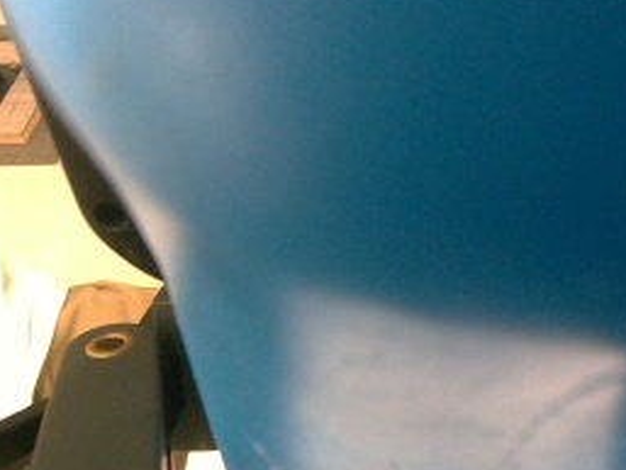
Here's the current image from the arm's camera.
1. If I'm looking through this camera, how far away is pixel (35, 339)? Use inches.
Around 14.4 inches.
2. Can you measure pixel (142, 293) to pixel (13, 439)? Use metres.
I'd say 0.362 metres.
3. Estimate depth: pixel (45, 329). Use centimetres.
Depth: 37.3 centimetres.
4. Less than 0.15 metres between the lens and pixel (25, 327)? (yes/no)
no
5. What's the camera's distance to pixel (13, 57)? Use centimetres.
I'd say 148.6 centimetres.
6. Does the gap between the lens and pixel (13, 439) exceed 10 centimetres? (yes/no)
no
